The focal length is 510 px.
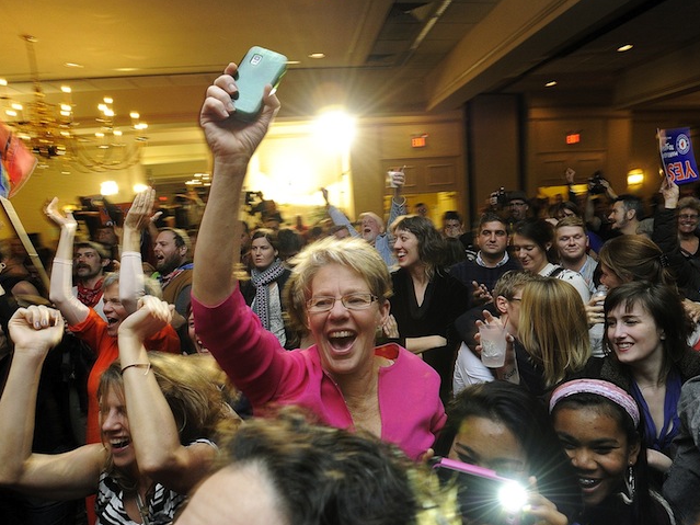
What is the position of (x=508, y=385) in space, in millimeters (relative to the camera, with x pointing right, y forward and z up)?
(370, 1212, -287)

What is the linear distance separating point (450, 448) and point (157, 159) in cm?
1031

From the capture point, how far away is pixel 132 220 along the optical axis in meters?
1.97

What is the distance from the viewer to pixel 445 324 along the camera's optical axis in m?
3.00

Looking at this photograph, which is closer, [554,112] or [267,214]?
[267,214]

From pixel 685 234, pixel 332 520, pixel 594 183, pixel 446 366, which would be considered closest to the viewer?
pixel 332 520

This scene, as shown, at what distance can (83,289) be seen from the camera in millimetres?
3725

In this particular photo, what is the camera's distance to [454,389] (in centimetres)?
243

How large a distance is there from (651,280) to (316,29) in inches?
201

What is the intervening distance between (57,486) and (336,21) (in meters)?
5.93

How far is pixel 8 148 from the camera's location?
7.54 feet

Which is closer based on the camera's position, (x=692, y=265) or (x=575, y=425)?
(x=575, y=425)

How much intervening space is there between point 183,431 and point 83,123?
8982mm

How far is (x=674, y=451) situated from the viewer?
1543mm

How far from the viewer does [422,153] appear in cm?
1001

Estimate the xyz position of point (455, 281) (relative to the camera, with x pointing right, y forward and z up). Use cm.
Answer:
(65, 320, -12)

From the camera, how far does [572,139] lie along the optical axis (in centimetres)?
1010

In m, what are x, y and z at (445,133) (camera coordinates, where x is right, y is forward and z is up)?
(1.84, 10.03, 2.51)

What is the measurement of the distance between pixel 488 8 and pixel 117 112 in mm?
6150

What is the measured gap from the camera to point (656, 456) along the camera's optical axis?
1565 mm

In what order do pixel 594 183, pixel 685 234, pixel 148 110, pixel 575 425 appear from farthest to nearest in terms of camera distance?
pixel 148 110 > pixel 594 183 > pixel 685 234 > pixel 575 425

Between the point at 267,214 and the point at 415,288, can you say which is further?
the point at 267,214

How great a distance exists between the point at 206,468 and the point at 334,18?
580 cm
